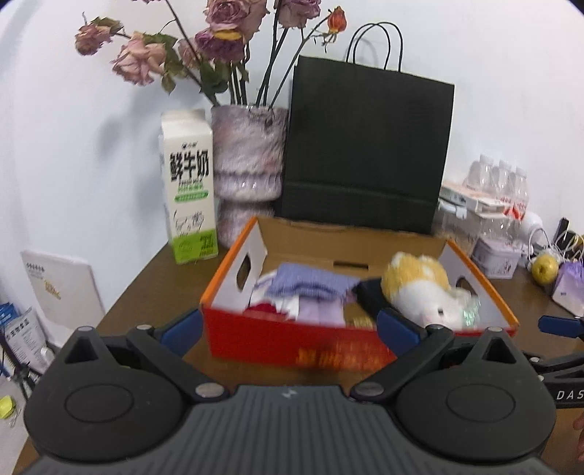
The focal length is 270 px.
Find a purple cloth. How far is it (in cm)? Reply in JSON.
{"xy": [295, 279], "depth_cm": 28.9}
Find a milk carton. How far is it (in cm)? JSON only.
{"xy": [187, 137], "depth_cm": 33.7}
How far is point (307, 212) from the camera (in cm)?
42.3
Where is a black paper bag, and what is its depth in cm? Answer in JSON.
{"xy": [368, 140], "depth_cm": 37.7}
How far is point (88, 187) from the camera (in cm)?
53.2
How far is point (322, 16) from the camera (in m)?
0.374
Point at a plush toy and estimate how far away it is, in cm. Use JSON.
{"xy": [416, 286], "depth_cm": 25.9}
